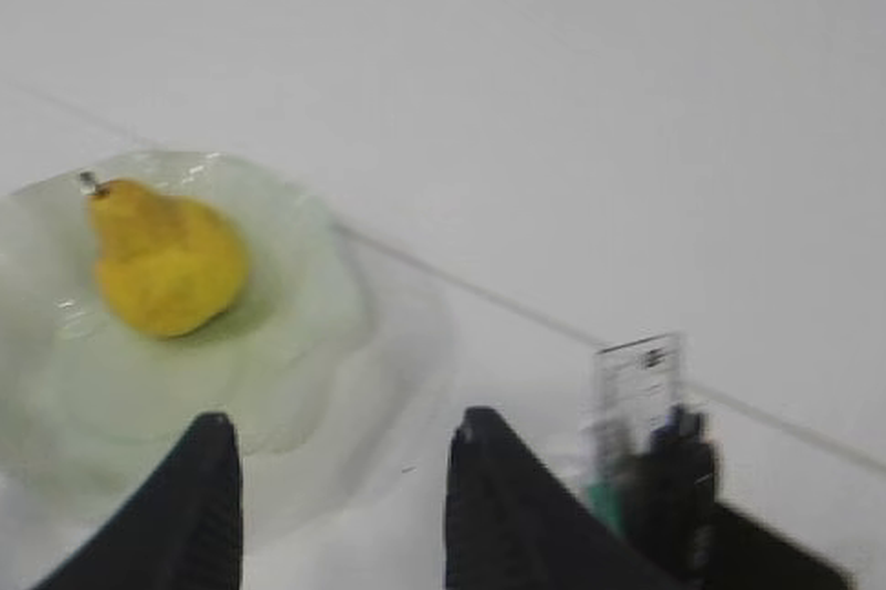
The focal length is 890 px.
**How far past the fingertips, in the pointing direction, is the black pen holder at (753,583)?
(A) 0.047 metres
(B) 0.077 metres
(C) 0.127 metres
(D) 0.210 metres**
(B)

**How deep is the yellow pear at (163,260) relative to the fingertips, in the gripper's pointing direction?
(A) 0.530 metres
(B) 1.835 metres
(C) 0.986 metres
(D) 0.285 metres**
(D)

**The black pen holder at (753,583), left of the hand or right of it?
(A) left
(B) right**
(B)

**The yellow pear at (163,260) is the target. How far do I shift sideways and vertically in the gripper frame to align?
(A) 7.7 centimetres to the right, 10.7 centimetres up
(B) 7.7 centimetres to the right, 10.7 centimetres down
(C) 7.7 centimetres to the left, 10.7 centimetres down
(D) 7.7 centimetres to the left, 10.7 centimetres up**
(C)

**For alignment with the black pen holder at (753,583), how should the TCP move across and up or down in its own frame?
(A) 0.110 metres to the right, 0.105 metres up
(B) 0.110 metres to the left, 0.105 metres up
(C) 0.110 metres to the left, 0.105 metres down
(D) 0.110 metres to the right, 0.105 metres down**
(D)

